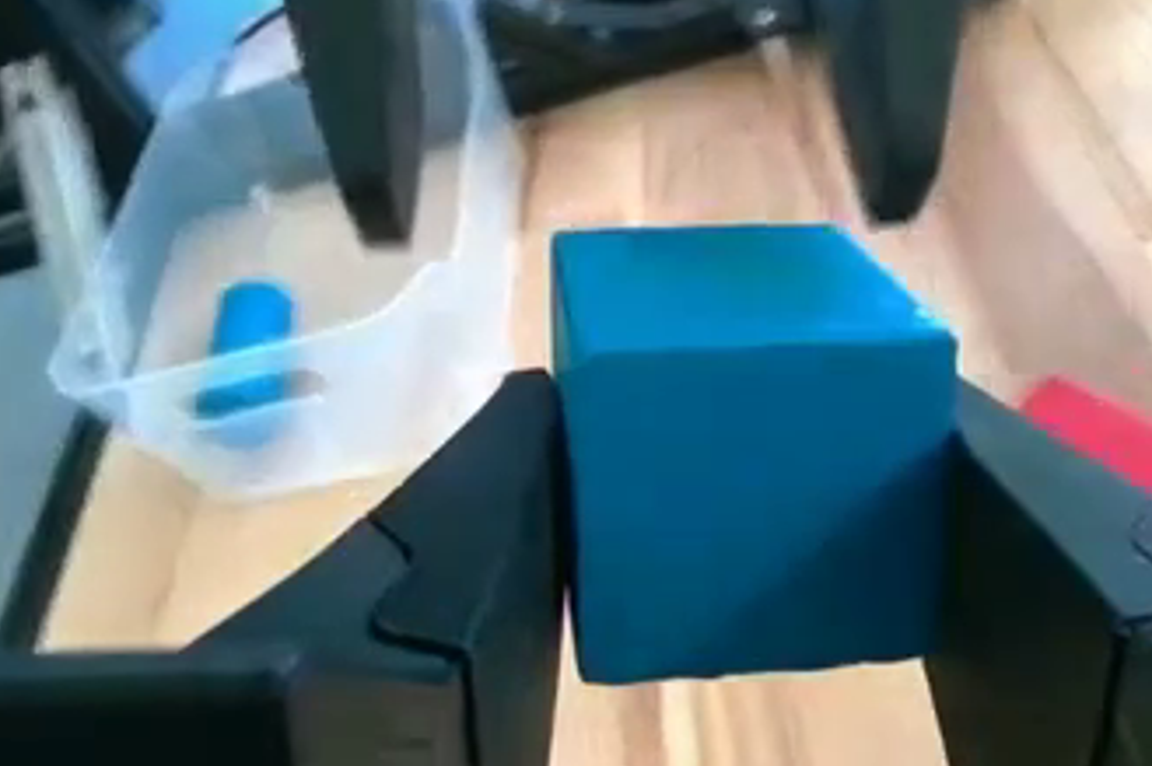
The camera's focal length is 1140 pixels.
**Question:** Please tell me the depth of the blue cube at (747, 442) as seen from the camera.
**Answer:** 0.087 m

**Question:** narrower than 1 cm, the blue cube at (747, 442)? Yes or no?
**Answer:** no

